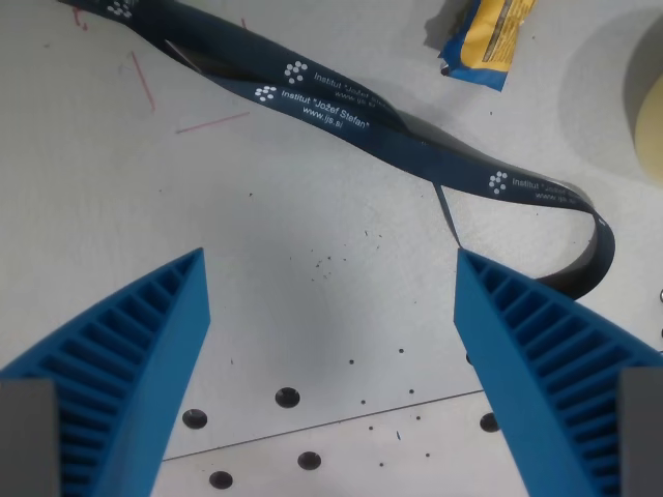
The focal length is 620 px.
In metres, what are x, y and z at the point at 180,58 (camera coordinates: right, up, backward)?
(-0.085, 0.108, -0.346)

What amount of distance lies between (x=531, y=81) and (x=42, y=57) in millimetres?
274

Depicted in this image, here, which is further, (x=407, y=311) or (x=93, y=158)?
(x=407, y=311)

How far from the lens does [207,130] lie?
368mm

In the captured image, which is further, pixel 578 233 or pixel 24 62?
pixel 578 233

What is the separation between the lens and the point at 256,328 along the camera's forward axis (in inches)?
16.74

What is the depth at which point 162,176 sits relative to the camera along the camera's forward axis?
1.244 ft

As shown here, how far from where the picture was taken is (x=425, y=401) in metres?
0.451

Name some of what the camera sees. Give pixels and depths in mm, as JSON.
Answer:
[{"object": "yellow-and-blue wrapper", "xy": [482, 36], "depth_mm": 322}, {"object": "dark blue lanyard", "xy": [342, 104], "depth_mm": 355}]

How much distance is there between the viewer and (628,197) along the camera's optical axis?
1.275 feet

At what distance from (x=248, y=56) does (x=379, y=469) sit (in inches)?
12.25

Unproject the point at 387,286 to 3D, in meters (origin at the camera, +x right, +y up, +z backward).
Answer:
(0.035, -0.021, -0.413)

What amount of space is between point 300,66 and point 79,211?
0.163 meters

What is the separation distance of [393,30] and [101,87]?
0.548 ft

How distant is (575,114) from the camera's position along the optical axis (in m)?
0.368

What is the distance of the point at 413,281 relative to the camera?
1.350 ft

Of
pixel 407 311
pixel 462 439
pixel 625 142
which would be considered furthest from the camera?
pixel 462 439

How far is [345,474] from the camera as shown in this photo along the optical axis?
476mm
